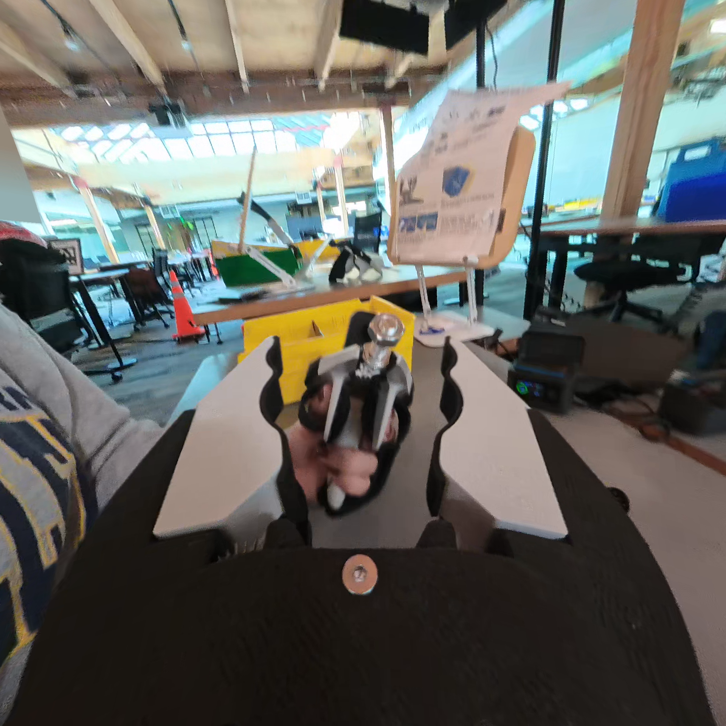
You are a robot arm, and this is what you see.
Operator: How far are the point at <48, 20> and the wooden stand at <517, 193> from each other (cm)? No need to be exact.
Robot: That's roughly 598 cm.
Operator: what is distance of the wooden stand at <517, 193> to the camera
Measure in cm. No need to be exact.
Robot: 53 cm or so.
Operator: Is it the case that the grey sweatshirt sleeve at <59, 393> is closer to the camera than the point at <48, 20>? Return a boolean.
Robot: True
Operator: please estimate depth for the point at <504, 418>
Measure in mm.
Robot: It's about 86 mm away.
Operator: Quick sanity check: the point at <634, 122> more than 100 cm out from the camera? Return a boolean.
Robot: True
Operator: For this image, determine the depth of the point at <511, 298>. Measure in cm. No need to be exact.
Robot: Its depth is about 332 cm.
